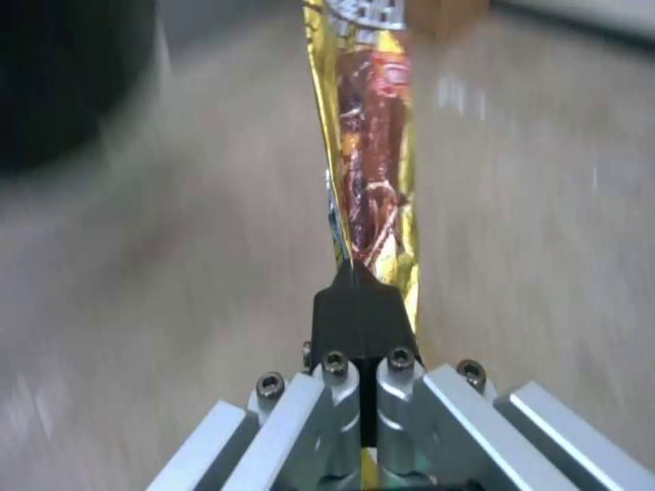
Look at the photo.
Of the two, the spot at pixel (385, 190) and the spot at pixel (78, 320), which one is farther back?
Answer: The spot at pixel (78, 320)
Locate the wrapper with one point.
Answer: (372, 150)
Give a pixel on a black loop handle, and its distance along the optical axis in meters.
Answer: Black loop handle not found
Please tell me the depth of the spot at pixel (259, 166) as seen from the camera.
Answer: 0.567 m
